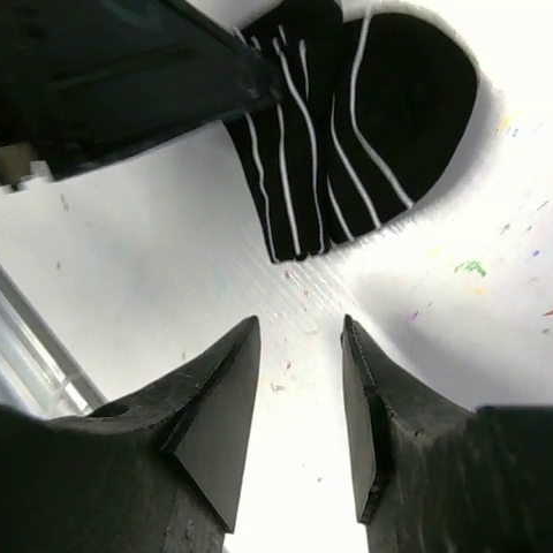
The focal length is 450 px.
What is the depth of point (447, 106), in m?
0.15
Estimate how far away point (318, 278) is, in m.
0.19
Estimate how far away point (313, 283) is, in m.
0.20
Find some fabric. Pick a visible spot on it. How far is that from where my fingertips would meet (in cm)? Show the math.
Where the fingertips would meet: at (299, 330), depth: about 14.9 cm
Fabric: at (364, 131), depth: about 16.7 cm
Ahead = object depth - fingertip depth = 16.7 - 14.9 = 1.8 cm
Right of the fingertips: about 2.3 cm
Down from the fingertips: about -7.1 cm
Total distance = sqrt(ahead^2 + right^2 + down^2) = sqrt(1.8^2 + 2.3^2 + (-7.1)^2) = 7.7 cm
